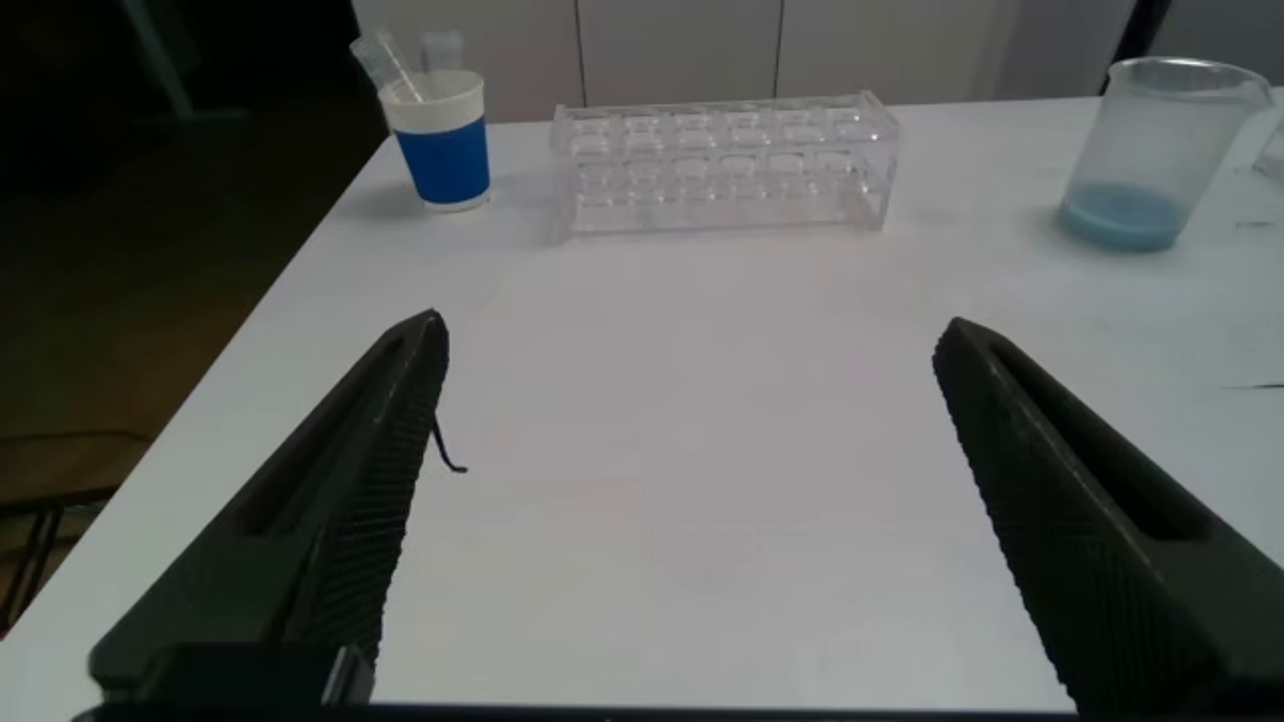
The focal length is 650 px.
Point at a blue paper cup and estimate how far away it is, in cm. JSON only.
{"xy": [438, 123], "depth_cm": 47.1}
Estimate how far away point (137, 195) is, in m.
2.419
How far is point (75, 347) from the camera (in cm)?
173.1
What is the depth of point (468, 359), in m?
0.383
